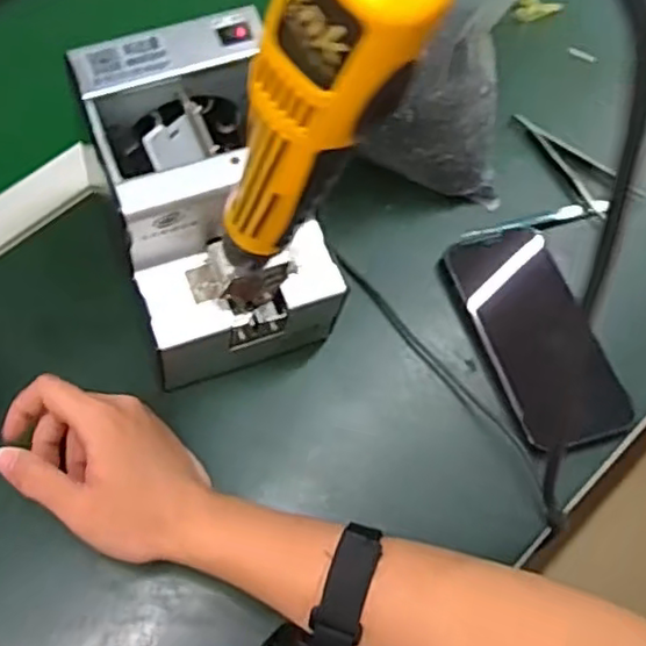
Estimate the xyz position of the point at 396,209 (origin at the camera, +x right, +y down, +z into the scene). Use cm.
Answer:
(5.3, -8.7, 59.4)

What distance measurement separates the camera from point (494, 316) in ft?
1.85

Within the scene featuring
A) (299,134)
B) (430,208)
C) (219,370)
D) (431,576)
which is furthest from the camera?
(430,208)

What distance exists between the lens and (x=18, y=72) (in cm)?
63.4

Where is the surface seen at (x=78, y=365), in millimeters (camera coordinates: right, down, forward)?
(-171, 29, 512)

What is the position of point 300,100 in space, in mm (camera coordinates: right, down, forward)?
(-8, -66, 226)

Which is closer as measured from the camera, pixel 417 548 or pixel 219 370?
pixel 417 548

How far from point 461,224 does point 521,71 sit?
17.4 cm

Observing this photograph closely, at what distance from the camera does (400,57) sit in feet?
0.66

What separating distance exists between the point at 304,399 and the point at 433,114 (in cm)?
21.5

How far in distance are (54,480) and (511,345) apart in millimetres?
328

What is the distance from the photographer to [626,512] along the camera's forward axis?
130.0 cm

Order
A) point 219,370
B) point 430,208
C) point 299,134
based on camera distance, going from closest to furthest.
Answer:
1. point 299,134
2. point 219,370
3. point 430,208

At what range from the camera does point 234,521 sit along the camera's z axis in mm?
423

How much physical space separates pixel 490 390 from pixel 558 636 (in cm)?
20.2

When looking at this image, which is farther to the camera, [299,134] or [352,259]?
[352,259]

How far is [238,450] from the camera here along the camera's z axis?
20.72 inches

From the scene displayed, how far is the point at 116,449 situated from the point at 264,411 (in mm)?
140

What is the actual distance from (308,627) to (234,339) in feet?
0.55

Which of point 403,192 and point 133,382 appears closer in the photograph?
point 133,382

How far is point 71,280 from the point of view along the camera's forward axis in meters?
0.53

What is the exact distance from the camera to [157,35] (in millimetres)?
444

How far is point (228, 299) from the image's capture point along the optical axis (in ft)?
1.50
